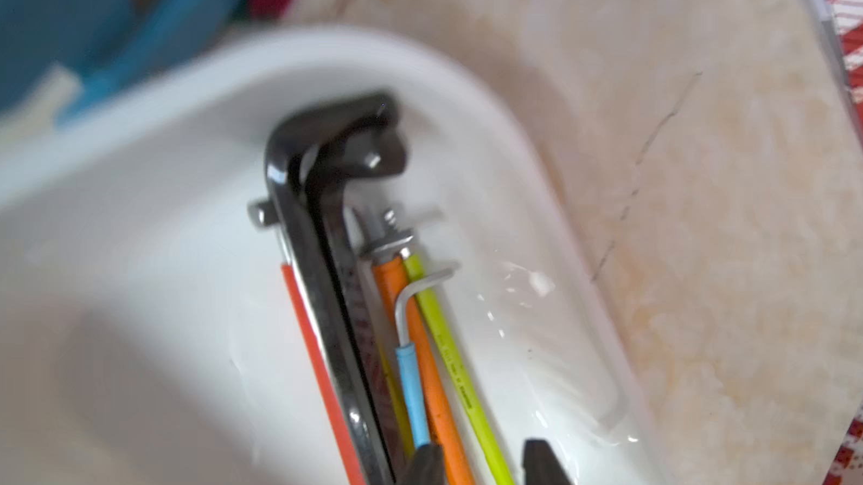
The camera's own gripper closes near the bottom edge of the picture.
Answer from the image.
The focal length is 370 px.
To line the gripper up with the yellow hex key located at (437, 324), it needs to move 0.7 in to the left.
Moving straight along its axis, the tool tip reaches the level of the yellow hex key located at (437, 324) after 2.5 in.
